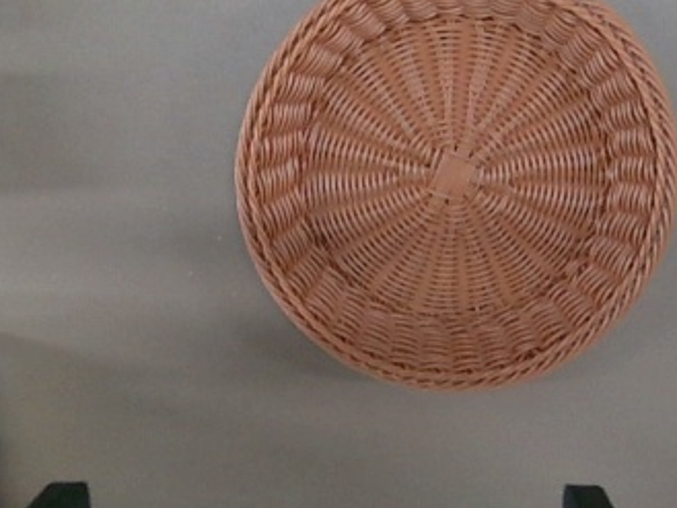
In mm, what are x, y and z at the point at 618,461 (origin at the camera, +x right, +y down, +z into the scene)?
(222, 165, 621)

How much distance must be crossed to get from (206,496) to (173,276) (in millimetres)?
185

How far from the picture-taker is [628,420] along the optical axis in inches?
24.10

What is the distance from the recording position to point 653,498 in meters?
0.63

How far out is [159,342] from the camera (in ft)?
2.06

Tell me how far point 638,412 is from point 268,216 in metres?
0.32

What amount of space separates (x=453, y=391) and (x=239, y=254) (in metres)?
0.19

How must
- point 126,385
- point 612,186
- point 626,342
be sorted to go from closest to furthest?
point 612,186 < point 626,342 < point 126,385

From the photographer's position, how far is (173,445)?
64.8 cm

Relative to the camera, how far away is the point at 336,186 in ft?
1.89

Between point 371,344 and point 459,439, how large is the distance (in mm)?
124

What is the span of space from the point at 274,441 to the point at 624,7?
419 millimetres

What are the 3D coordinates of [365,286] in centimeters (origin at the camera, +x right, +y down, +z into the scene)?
(2.1, 2.4, 58.9)

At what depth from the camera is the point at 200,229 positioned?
0.60m

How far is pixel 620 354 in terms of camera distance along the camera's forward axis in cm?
60.0

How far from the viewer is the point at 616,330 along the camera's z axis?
59.6 cm

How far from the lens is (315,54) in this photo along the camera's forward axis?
1.728 ft

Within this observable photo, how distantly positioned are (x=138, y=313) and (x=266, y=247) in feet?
0.45

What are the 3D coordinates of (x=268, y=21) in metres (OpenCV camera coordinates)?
(-0.049, -0.164, 0.565)

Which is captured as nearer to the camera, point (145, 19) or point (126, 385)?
point (145, 19)

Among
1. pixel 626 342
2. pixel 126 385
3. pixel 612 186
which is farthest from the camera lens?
pixel 126 385

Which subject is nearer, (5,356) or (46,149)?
(46,149)
